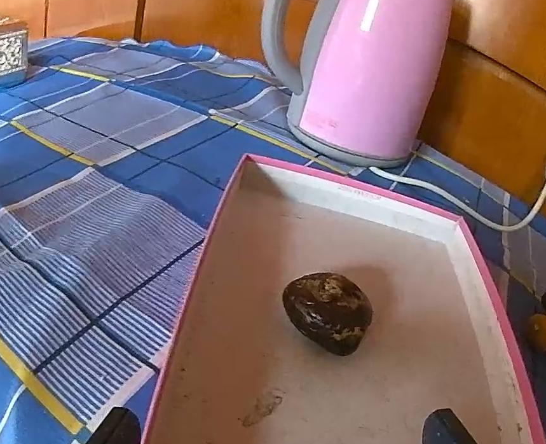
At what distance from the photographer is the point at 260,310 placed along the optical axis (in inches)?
8.30

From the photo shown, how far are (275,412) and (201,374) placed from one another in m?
0.039

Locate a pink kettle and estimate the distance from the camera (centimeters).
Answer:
(367, 43), 33.4 centimeters

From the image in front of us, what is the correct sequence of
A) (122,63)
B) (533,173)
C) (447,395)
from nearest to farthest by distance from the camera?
(447,395) → (533,173) → (122,63)

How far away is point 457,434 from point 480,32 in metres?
0.528

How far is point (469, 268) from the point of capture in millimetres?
268

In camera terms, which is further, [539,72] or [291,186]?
[539,72]

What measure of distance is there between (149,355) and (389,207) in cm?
21.6

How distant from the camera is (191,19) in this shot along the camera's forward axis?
64.9cm

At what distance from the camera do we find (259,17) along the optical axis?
59.2cm

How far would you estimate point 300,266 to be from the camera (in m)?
0.248

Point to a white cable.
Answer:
[502, 228]

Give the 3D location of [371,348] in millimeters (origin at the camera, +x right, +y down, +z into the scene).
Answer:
(55, 69, 205)

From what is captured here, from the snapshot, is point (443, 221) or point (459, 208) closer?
point (443, 221)

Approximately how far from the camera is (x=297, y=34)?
562 mm

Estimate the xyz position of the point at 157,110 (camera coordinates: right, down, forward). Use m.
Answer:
(-0.129, -0.131, 0.421)

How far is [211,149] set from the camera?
0.365m

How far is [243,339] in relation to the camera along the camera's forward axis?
19.2 cm

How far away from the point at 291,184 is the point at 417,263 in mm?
114
